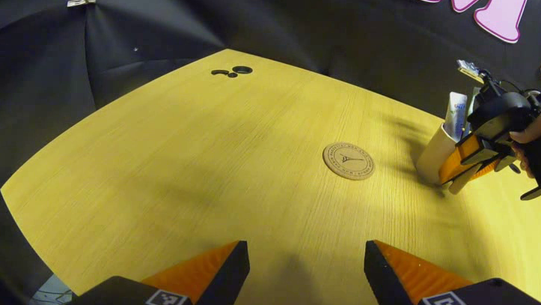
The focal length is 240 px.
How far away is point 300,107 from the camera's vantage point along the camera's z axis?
485 millimetres

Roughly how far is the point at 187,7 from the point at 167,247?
0.68m

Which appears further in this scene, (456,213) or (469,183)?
(469,183)

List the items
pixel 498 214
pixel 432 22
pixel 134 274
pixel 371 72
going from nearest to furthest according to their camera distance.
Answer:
pixel 134 274 → pixel 498 214 → pixel 432 22 → pixel 371 72

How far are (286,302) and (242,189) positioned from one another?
6.52 inches

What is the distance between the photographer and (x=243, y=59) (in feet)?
2.13

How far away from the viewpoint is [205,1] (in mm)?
536

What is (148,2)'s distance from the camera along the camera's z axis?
0.50 metres

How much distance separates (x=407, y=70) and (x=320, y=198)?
0.48m

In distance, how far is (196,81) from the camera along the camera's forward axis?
0.51m

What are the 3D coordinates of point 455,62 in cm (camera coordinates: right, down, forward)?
(46.6, -26.2, 43.9)

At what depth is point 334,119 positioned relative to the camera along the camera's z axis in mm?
465

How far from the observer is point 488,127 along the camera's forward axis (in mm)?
200

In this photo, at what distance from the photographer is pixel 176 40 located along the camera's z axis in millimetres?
613

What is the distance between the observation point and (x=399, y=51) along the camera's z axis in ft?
1.61

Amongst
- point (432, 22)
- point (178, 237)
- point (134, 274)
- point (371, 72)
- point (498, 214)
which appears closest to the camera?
point (134, 274)

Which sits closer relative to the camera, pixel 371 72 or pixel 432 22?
pixel 432 22

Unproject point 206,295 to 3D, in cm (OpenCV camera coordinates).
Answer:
(-3.2, 7.3, 8.8)

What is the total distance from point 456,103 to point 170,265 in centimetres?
47.6

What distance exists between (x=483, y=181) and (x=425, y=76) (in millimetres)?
350

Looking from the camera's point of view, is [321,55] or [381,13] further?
[321,55]

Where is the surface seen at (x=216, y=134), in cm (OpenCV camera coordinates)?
(-8.8, -3.2, 38.1)

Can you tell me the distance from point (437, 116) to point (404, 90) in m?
0.14
